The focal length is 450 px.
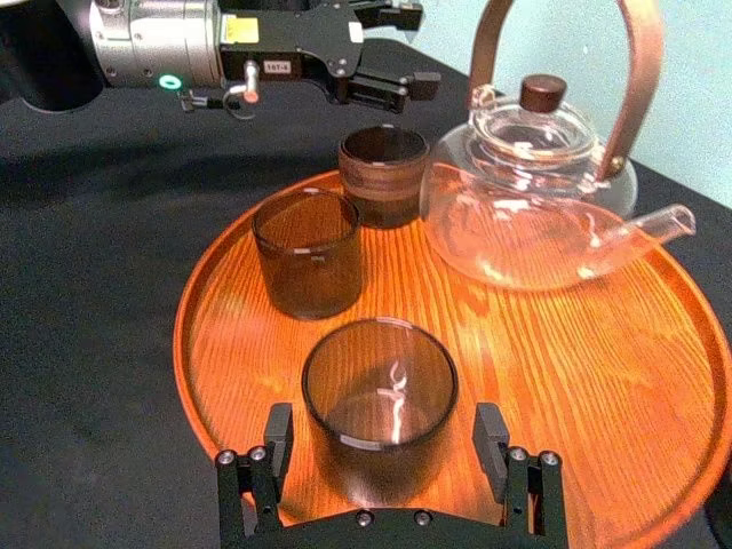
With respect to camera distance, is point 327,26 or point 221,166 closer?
point 327,26

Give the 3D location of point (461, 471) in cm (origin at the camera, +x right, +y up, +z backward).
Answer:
(4.5, -9.2, -21.7)

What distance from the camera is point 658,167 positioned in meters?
0.433

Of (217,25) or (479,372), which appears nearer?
(479,372)

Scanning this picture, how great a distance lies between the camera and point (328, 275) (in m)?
0.271

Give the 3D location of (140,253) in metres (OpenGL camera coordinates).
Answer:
(-0.182, 0.022, -0.356)

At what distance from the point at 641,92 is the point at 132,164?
0.454 m

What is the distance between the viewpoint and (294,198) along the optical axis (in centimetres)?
30.2

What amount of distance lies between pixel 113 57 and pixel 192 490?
0.884 ft

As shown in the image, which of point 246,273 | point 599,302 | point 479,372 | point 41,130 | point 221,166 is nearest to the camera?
point 479,372

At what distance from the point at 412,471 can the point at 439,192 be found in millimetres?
185

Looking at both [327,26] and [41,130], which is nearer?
[327,26]

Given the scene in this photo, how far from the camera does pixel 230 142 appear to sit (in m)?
0.497

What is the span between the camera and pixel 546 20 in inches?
19.40

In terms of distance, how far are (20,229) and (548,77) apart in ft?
1.422

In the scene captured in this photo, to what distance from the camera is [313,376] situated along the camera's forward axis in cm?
20.0

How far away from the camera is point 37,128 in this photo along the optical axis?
21.22 inches

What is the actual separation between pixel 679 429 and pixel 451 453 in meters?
0.119

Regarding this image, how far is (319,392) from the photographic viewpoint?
210mm

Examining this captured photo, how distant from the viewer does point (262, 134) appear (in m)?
0.510

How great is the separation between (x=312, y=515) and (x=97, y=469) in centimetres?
11.5

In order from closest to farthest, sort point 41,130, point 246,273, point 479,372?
point 479,372 < point 246,273 < point 41,130

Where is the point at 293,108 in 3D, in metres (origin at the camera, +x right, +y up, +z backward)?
(-0.094, 0.218, -0.564)
